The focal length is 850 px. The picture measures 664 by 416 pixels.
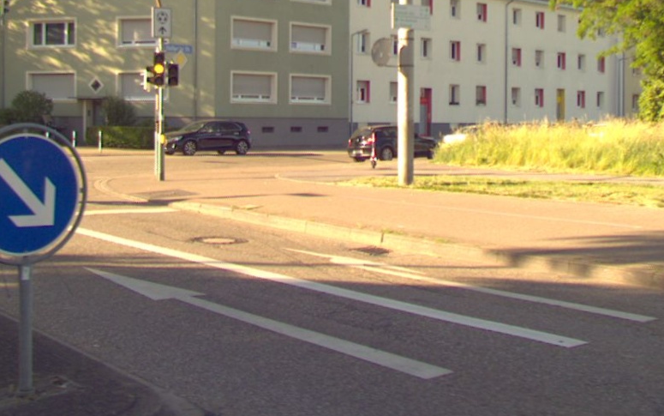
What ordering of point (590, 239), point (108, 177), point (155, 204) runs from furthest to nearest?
point (108, 177) > point (155, 204) > point (590, 239)

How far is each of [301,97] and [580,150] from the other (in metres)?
25.4

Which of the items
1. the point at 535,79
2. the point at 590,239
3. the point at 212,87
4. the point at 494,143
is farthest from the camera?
the point at 535,79

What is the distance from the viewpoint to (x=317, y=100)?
164 ft

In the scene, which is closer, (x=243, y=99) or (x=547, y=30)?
(x=243, y=99)

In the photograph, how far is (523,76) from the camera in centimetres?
6328

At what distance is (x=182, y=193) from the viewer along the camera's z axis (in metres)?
15.0

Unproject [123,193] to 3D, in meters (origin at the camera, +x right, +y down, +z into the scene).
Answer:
(-3.44, -0.23, 14.16)

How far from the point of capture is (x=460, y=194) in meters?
13.4

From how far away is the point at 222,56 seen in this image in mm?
45235

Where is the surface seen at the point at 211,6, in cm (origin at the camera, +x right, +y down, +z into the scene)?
(-645, -1042, 4472)

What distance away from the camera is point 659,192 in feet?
43.3

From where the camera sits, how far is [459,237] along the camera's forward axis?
10.8 meters

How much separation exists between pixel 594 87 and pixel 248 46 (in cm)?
3491

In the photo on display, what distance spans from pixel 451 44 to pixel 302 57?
14.0 meters

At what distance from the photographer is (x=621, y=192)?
13154 mm

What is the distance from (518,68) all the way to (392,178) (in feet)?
163

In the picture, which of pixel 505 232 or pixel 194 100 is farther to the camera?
pixel 194 100

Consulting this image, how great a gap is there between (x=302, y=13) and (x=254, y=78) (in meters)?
4.85

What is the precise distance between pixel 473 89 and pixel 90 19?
2690 cm

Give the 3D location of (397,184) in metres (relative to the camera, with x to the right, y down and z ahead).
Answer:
(1.14, -0.40, 14.91)

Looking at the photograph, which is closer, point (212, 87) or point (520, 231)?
point (520, 231)

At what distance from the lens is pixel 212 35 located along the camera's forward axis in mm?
44882
